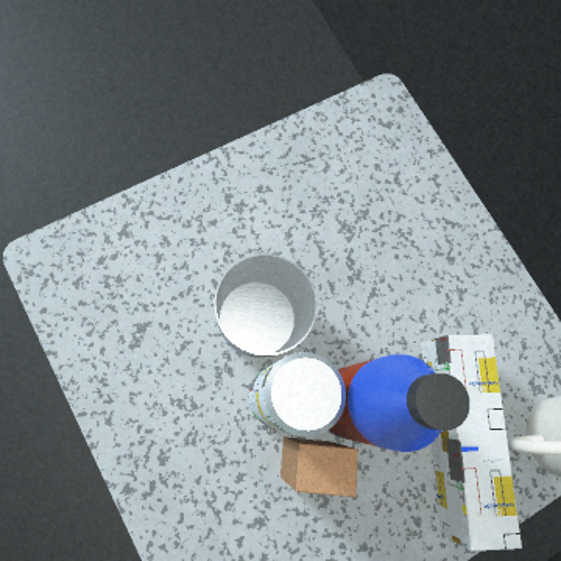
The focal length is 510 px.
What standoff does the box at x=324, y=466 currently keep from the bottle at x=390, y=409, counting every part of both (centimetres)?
0.6
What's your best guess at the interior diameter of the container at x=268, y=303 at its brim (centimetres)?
7.8
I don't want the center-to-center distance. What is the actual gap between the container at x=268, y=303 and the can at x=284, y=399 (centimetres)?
0.5
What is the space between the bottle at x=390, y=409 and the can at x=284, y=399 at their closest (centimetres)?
0.5
